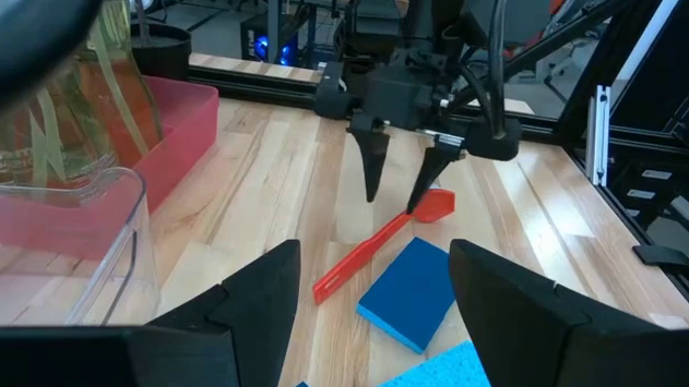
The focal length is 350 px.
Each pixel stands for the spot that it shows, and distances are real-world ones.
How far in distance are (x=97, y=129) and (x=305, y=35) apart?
2591 mm

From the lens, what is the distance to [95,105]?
29.1 centimetres

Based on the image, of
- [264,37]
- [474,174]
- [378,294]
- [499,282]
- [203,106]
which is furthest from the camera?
[264,37]

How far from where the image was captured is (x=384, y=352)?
26.9 cm

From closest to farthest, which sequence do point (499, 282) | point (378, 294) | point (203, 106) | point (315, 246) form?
point (499, 282) < point (378, 294) < point (315, 246) < point (203, 106)

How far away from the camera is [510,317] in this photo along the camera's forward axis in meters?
0.074

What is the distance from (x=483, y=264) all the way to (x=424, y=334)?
21.0 cm

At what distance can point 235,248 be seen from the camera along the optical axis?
0.334 meters

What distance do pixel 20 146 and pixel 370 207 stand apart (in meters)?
0.320

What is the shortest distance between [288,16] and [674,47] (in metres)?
2.306

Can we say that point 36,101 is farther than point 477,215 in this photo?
No

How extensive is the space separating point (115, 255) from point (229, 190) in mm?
210

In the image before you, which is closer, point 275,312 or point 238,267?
point 275,312

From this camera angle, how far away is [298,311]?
0.288 meters

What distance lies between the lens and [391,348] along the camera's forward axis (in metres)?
0.272

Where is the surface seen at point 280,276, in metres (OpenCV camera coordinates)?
(-0.015, 0.019, 0.081)

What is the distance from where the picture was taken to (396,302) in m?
0.292

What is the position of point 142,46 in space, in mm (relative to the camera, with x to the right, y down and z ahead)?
(-261, -190, 455)

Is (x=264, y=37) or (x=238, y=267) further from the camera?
(x=264, y=37)

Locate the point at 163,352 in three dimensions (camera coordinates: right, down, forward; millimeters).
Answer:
(-20, 18, 39)

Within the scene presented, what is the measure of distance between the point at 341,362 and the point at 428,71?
23.8 centimetres

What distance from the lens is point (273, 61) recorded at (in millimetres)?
1804

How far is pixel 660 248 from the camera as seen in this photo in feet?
1.281
